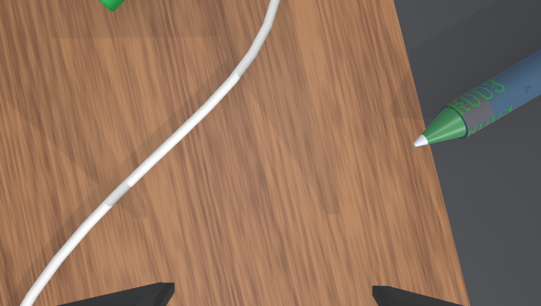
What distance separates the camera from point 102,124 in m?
0.16

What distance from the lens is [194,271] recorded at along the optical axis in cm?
15.8

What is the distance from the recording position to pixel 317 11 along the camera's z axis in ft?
0.54

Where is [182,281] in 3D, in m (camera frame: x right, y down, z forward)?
(-0.039, 0.057, 0.158)

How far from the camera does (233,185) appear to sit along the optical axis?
16.0cm

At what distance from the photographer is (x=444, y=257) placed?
159 millimetres

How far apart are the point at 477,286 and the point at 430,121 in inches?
3.02

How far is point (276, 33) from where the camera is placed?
164 mm

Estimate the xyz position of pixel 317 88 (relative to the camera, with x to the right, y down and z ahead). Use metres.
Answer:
(0.021, -0.029, 0.163)

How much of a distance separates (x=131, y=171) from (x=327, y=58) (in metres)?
0.10

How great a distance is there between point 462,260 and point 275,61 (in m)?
0.12

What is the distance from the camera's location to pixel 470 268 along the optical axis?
16.0cm

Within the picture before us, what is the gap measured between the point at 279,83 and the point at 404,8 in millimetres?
67

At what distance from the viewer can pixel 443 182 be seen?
0.530 ft
